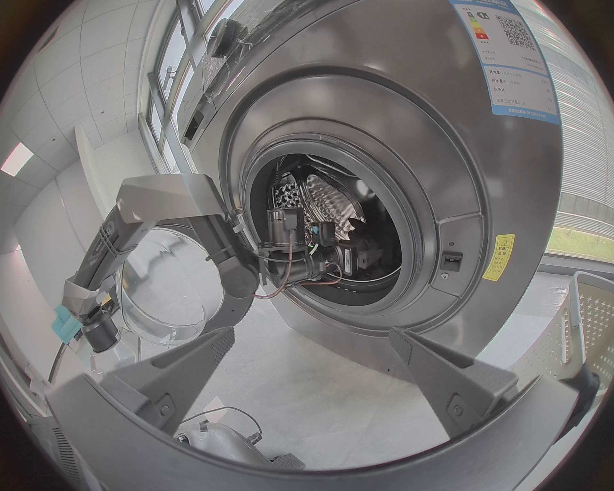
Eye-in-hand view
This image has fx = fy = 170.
Given 110 millimeters, is pixel (206, 108) nearer the camera than that? Write 1 for yes and 0 for no.
0
Estimate depth: pixel (420, 294).
187 millimeters
Looking at this photo, what's the depth of pixel (303, 369)?
499 millimeters
If you stretched a string from pixel (432, 334) straight to pixel (303, 369), how long would it be?
473 millimeters
